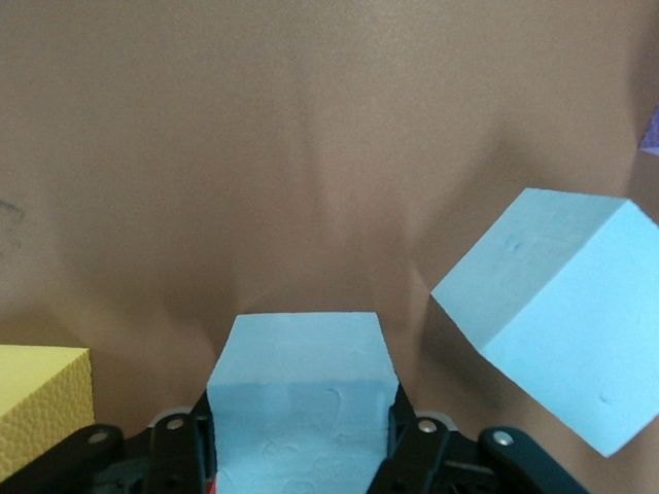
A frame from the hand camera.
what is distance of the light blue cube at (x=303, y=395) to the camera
about 12.4 centimeters

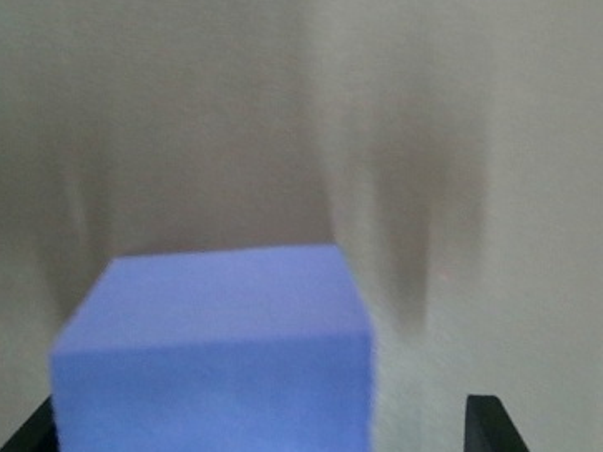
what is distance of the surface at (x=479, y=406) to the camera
about 14.5 centimeters

